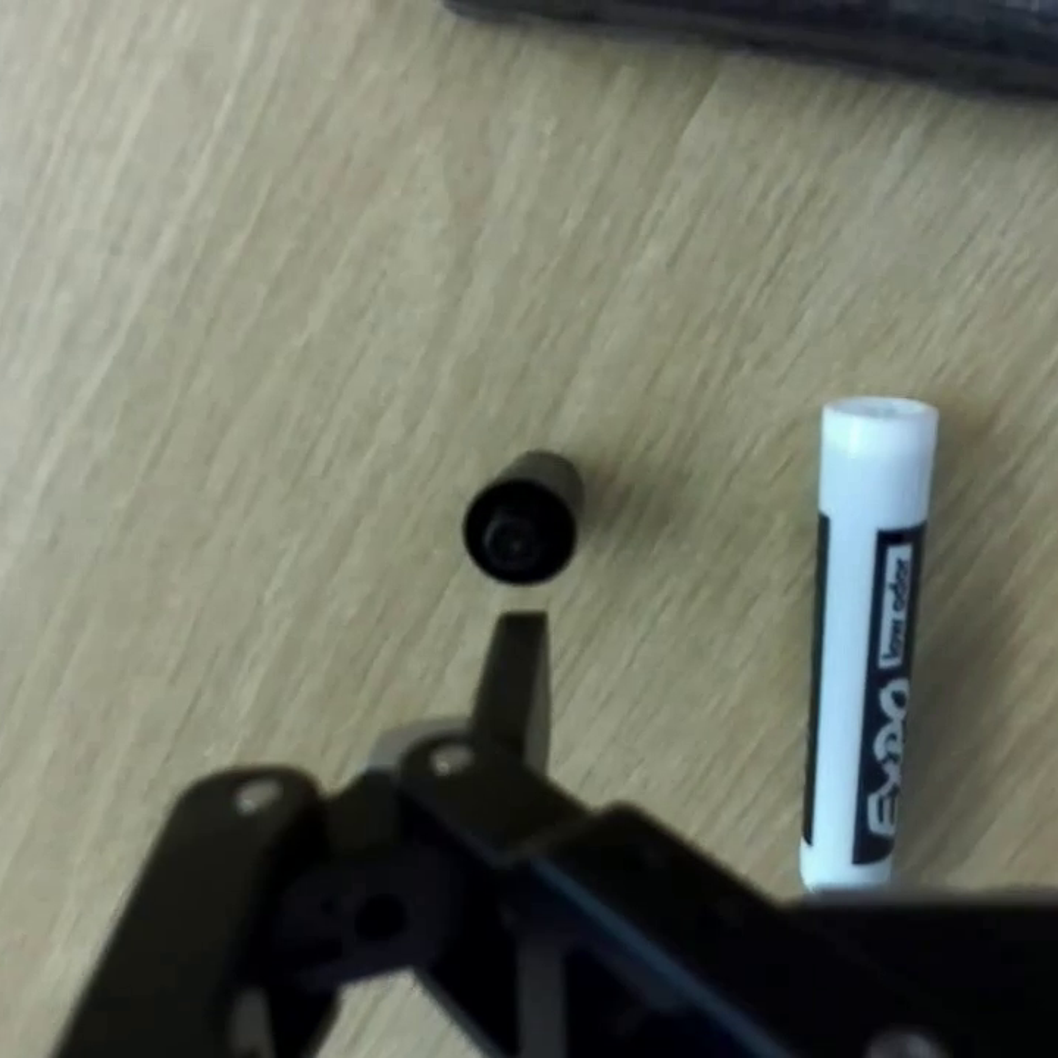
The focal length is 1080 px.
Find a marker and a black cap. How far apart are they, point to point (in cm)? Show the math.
Marker: at (869, 634), depth ≈ 18.6 cm
Black cap: at (525, 516), depth ≈ 17.6 cm
Difference across the image ≈ 6.2 cm
Depth difference = 18.6 − 17.6 = 1.0 cm
Total distance = √(difference across the image² + depth difference²) = √(6.2² + 1.0²) = 6.3 cm
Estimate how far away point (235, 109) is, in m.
0.190
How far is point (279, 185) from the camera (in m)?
0.193
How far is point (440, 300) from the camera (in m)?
0.196
